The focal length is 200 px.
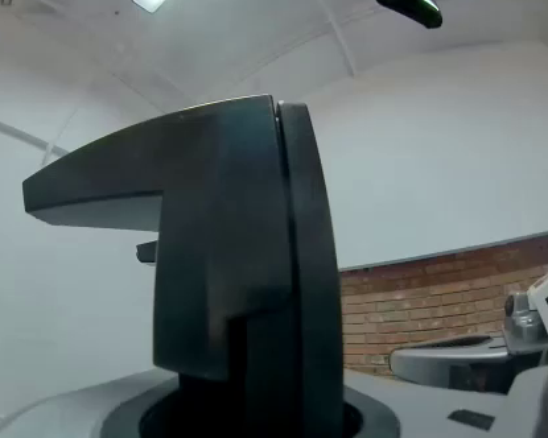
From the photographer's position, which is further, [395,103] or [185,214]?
[395,103]

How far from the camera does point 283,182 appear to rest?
0.253 ft

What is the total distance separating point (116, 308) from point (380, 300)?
1.69 m

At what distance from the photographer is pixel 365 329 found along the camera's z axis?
0.99m

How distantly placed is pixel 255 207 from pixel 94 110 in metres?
2.02

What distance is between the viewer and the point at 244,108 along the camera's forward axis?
9.2 cm

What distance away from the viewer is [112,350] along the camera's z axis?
2.807ft

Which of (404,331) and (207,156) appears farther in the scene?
(404,331)

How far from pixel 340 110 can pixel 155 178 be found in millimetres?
1874

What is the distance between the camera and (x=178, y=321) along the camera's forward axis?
5.9cm

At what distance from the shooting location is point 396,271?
1.04 m

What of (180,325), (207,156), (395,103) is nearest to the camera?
(180,325)

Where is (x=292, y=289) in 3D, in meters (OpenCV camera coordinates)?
(0.007, 0.023, 0.063)

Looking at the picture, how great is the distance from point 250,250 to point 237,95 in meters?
2.27

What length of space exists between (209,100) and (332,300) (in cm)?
237.5

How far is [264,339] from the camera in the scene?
58mm

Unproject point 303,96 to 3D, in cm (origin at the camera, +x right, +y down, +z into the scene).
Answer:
(30.6, -122.5, 192.6)

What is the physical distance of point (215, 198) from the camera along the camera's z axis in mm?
75

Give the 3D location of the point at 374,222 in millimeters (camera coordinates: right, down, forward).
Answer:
(583, 5, 1128)

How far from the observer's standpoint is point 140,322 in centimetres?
110.7

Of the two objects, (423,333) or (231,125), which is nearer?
(231,125)

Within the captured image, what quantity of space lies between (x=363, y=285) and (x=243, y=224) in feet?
4.03

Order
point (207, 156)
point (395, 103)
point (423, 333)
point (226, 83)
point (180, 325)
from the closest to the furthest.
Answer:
point (180, 325) → point (207, 156) → point (423, 333) → point (395, 103) → point (226, 83)
